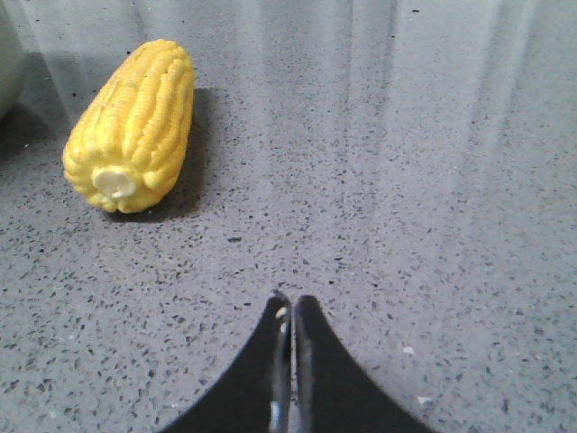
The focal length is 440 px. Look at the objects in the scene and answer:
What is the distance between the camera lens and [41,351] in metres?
0.16

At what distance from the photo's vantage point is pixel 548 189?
0.23 meters

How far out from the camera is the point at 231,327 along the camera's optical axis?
0.16 m

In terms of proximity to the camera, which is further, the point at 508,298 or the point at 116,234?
the point at 116,234

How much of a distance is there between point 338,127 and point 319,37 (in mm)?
197

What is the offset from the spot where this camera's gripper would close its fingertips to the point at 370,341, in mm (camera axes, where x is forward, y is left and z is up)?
(40, -27, -16)

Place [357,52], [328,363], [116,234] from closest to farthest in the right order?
[328,363]
[116,234]
[357,52]

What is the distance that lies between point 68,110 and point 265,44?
0.20 metres

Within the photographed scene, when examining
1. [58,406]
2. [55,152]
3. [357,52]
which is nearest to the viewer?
[58,406]

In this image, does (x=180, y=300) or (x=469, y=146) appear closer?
(x=180, y=300)

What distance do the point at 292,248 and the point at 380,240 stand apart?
40 mm

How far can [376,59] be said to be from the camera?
39.3 cm

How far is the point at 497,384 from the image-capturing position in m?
0.14

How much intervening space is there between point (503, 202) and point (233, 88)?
0.21 metres

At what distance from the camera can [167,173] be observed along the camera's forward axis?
0.20 metres

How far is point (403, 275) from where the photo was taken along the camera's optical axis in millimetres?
182

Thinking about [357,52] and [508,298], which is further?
[357,52]

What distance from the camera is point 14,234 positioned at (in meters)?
0.21

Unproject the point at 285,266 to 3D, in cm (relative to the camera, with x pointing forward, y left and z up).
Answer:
(18.7, 0.3, -2.5)

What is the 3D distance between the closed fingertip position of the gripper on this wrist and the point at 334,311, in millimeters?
53

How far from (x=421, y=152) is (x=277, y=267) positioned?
0.13m

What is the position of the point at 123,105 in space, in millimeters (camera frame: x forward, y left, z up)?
(207, 78, 48)

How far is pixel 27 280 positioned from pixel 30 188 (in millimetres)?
73

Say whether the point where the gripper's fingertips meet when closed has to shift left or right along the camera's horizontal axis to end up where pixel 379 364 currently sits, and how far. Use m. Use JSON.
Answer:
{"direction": "right", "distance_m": 0.029}

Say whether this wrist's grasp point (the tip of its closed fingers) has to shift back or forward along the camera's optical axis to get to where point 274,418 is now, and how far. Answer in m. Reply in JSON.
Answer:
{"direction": "back", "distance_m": 0.052}

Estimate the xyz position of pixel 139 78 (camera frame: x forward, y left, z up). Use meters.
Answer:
(0.234, 0.081, 0.068)

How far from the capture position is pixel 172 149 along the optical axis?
20.8 centimetres
